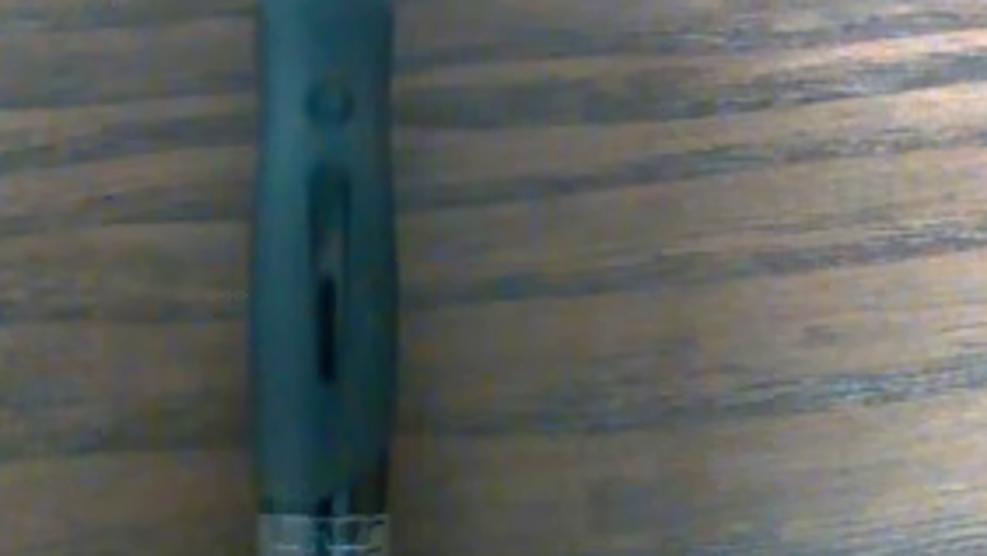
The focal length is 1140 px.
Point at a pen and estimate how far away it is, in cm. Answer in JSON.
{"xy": [320, 257], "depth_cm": 8.6}
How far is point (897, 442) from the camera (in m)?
0.099
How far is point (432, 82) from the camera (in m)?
0.096
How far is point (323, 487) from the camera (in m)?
0.087
